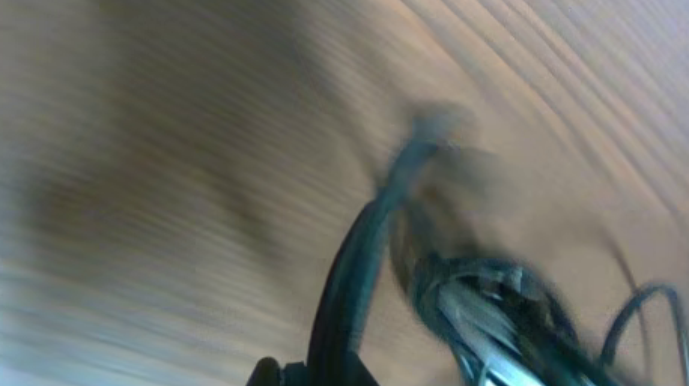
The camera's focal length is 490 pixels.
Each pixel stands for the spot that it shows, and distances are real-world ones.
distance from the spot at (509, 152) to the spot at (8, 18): 21.2 centimeters.
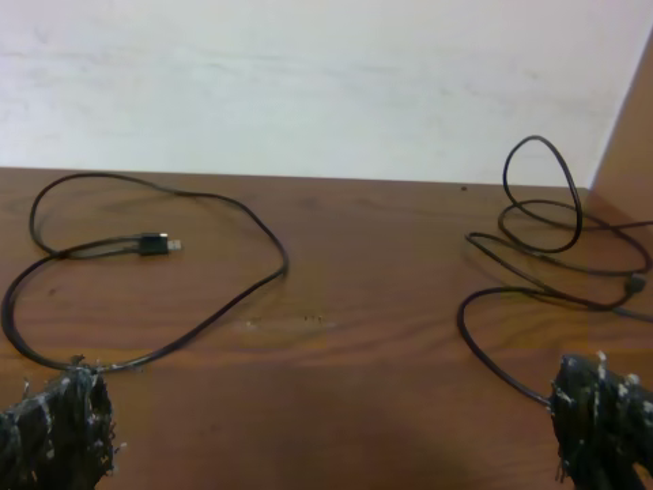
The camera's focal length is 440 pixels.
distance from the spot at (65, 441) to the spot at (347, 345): 27.8 centimeters.
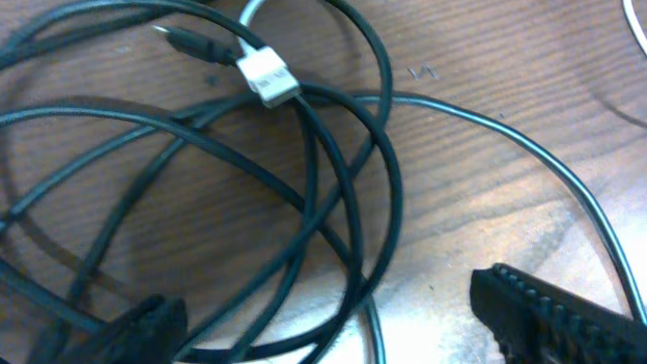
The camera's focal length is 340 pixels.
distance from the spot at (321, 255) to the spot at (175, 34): 10.7 centimeters.
